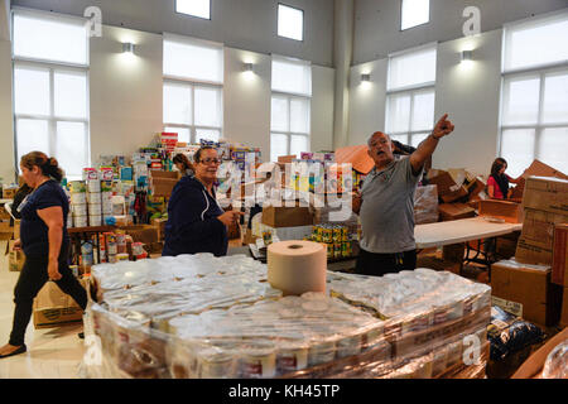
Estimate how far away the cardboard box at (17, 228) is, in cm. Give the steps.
Edge pixels: (17, 219), (17, 239)
True span ≈ 27.4 cm
Span in pixels = 239 - 219 = 20 px
Focal length ≈ 370 px
Distance = focal length * true span / span in pixels = 370 * 27.4 / 20 = 506.9 cm
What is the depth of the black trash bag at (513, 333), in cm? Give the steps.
Edge pixels: (487, 332), (545, 333)
True span ≈ 31.1 cm
Span in pixels = sqrt((545 - 487)^2 + (333 - 332)^2) = 58 px
Distance = focal length * true span / span in pixels = 370 * 31.1 / 58 = 198.4 cm
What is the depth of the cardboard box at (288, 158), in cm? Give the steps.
Edge pixels: (277, 160), (296, 157)
True span ≈ 36.5 cm
Span in pixels = sqrt((296 - 277)^2 + (160 - 157)^2) = 19 px
Distance = focal length * true span / span in pixels = 370 * 36.5 / 19 = 710.8 cm
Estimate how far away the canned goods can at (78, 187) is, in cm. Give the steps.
Edge pixels: (68, 186), (86, 186)
True span ≈ 17.1 cm
Span in pixels = 86 - 68 = 18 px
Distance = focal length * true span / span in pixels = 370 * 17.1 / 18 = 351.5 cm
